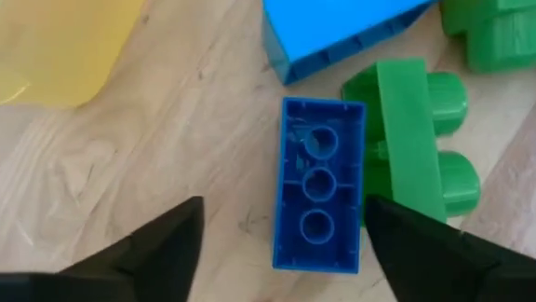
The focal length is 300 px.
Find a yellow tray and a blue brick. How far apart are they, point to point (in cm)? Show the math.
Yellow tray: pixel (38, 60), depth ≈ 9.0 cm
Blue brick: pixel (323, 124), depth ≈ 11.4 cm
Gap in the image plane ≈ 9.3 cm
Depth gap = 11.4 − 9.0 = 2.4 cm
Distance = √(gap in the image plane² + depth gap²) = √(9.3² + 2.4²) = 9.6 cm
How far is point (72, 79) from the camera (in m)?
0.113
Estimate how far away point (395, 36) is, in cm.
14.0
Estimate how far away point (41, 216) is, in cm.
14.2
